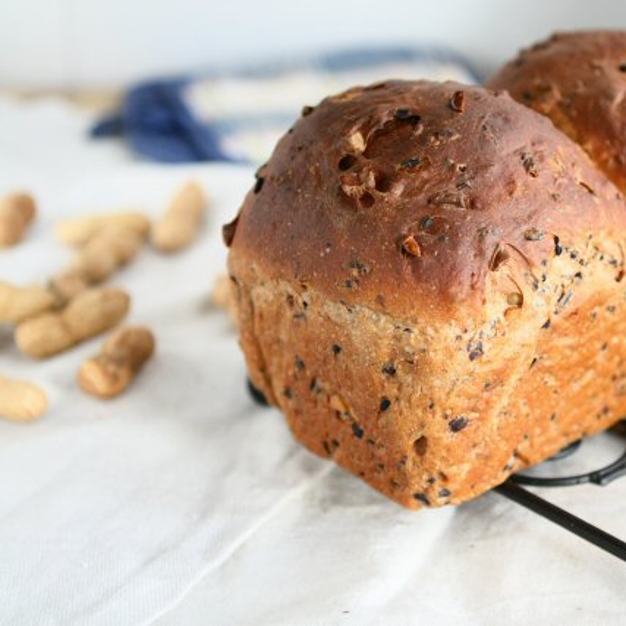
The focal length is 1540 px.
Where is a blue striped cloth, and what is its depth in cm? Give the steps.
Position in the image: (257, 101)
Edges: (93, 134), (459, 57)
Size in the image = sqrt((459 - 93)**2 + (134 - 57)**2) = 374 px
Real size ~ 20.0 cm
Distance = focal length * real size / size in the image = 1540 * 20.0 / 374 = 82.4 cm
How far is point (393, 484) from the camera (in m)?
0.413
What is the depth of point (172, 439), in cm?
47.4
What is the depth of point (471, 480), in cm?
41.2
